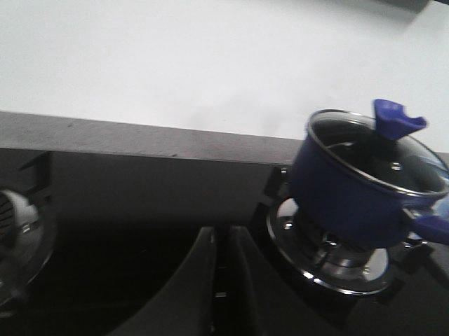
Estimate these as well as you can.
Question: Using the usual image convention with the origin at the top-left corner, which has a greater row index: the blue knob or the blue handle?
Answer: the blue handle

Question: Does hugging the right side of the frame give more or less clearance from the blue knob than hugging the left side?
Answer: less

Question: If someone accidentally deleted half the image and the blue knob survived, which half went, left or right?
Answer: left

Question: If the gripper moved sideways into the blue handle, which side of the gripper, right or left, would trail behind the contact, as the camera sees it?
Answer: left

